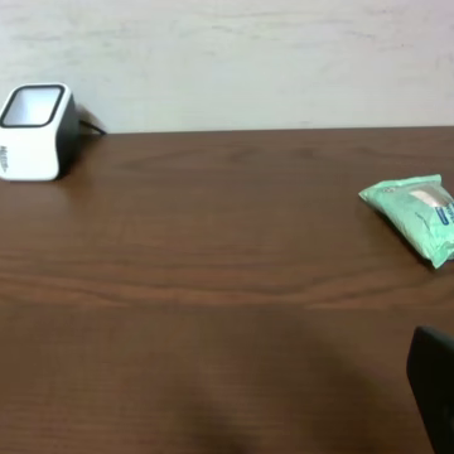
left shift needed to align gripper with the green packet at x=434, y=221?
[A] Yes
[B] No
Answer:
[B]
From this vantage point, how far off is the green packet at x=434, y=221?
[A] 34.7 cm
[B] 21.6 cm
Answer:
[A]
